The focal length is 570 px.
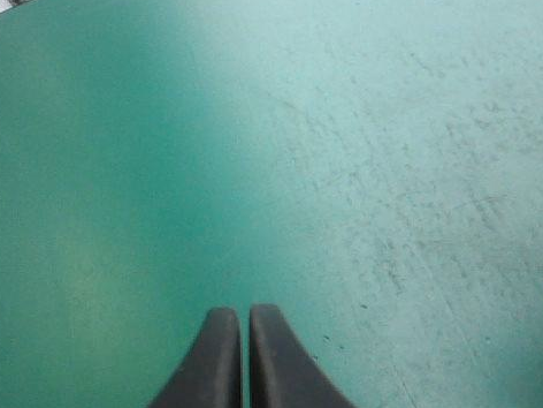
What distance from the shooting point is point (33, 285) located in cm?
40.9

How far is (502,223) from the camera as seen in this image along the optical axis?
0.36 meters

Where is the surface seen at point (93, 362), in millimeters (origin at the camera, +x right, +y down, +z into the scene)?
(-117, 105, 371)

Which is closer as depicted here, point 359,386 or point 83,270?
point 359,386

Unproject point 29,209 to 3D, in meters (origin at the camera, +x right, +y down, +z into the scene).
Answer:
(-0.193, 0.004, 0.444)

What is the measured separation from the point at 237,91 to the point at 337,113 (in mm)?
85

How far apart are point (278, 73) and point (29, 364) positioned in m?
0.28

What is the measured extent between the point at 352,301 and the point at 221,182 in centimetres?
13.1

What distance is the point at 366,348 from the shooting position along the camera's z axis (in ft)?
1.11

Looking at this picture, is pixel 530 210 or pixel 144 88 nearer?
pixel 530 210

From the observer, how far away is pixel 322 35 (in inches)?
18.20

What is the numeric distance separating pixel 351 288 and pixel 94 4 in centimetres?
38.4

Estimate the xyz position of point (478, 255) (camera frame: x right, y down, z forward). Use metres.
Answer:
(0.123, 0.031, 0.351)

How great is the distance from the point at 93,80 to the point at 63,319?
0.22 m

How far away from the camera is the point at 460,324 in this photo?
0.33 m

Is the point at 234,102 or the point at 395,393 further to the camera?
the point at 234,102

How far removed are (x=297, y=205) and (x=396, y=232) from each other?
0.224 ft

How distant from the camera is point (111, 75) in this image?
0.50 meters

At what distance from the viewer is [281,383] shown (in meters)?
0.09

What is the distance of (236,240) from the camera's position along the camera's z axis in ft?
1.28

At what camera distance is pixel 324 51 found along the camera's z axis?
45.3 cm
